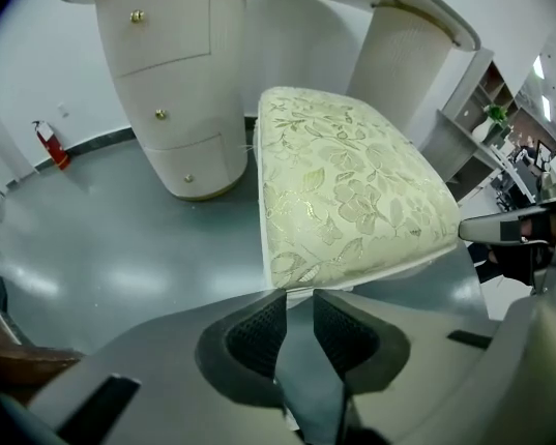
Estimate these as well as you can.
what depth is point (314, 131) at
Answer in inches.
It's 6.1 inches away.
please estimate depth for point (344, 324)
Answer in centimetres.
Looks like 6.8 centimetres.
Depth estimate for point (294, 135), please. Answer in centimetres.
About 15.4 centimetres from the camera.
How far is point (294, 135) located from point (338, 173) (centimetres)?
About 6.5 centimetres, straight-line.
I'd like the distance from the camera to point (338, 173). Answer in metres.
Its depth is about 0.137 metres.
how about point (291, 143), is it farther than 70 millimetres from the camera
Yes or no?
Yes.
